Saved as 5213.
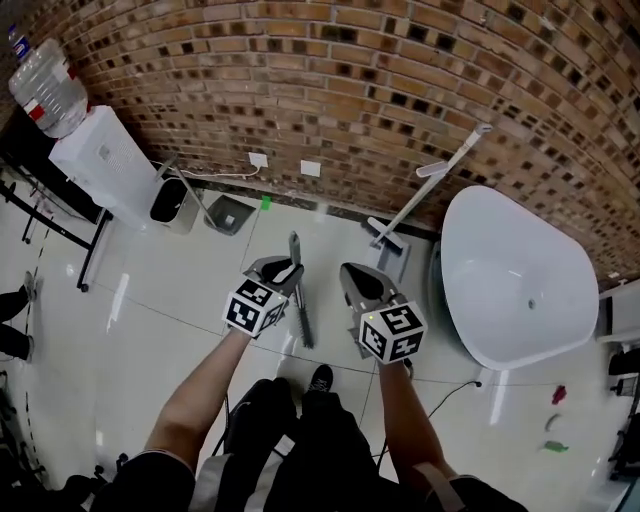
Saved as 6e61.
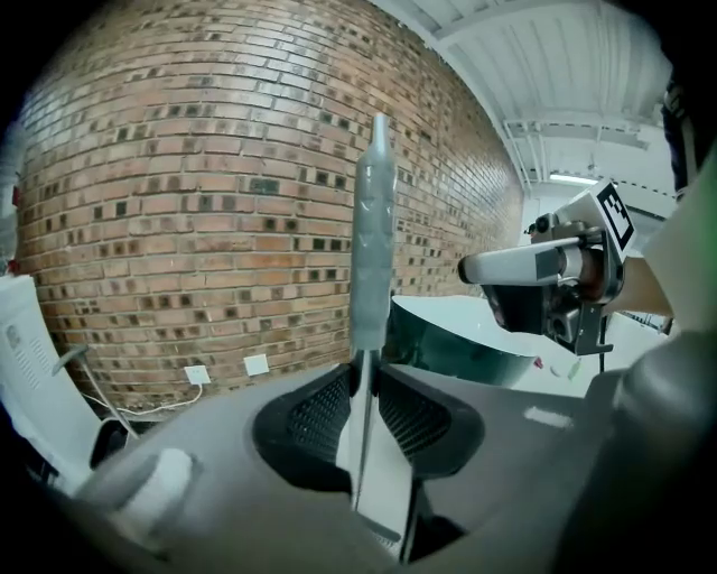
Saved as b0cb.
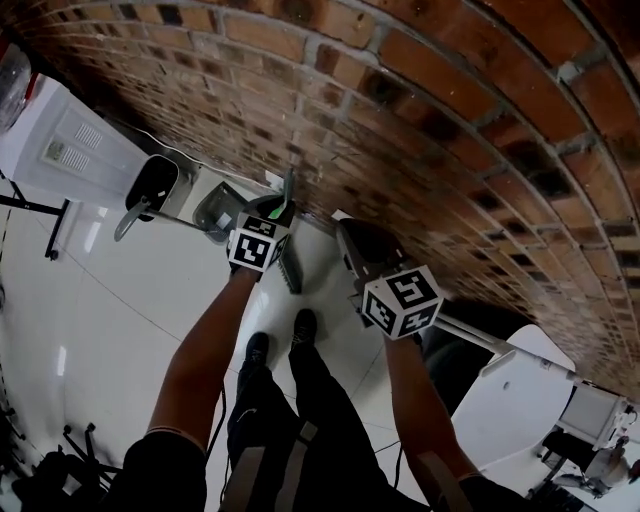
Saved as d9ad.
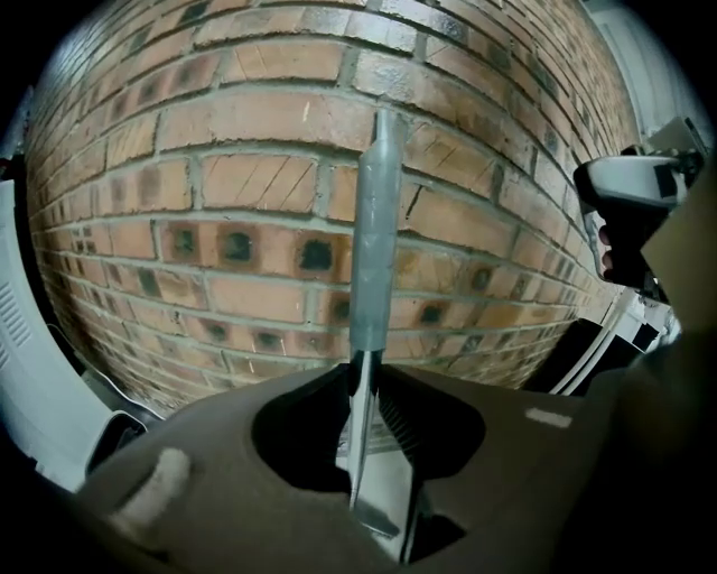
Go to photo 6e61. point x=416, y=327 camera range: 55 cm
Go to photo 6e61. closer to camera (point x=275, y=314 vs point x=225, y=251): point x=225, y=251
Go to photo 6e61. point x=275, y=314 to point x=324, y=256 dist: 29 cm
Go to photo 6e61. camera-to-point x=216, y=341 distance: 48 cm
